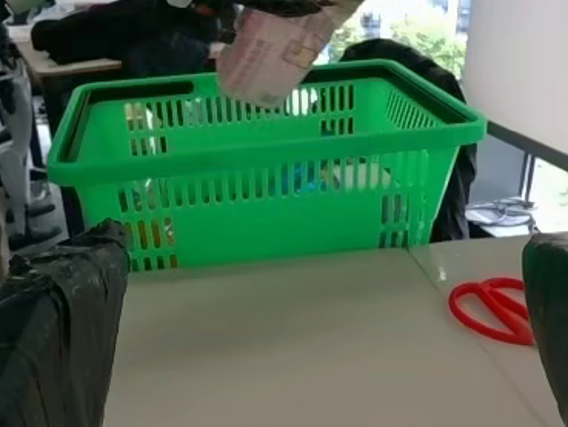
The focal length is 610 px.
Relative to the camera, is the spot at pixel (561, 366) nearer than the spot at pixel (420, 295)?
1. Yes 2. No
Answer: 1
What distance is the spot at pixel (300, 6) from the camera at?
1. 19.7 centimeters 2. 43.3 centimeters
Answer: 2
From where this photo was taken, how far away is the spot at pixel (99, 256)?
1. 4.8 centimeters 2. 2.7 centimeters 3. 8.6 centimeters
Answer: 3
So how far away from us is the spot at pixel (300, 198) in this picture?
1. 55.1 centimeters 2. 118.6 centimeters
Answer: 1
depth from camera for the spot at pixel (26, 376)
1. 2.9 centimeters 2. 1.4 centimeters 3. 6.0 centimeters
Answer: 3
The spot at pixel (99, 256) is how far from the spot at pixel (26, 376)?
1. 4.6 centimeters 2. 2.8 centimeters 3. 7.6 centimeters
Answer: 2
In three-dimensional space, how far apart are the spot at pixel (300, 6) and the spot at pixel (420, 295)?
1. 25.6 centimeters 2. 6.4 centimeters 3. 12.8 centimeters
Answer: 1
Can you estimate how far the spot at pixel (561, 366) is from the spot at pixel (410, 84)?
1. 217.7 centimeters 2. 35.0 centimeters 3. 118.4 centimeters 4. 64.3 centimeters
Answer: 4
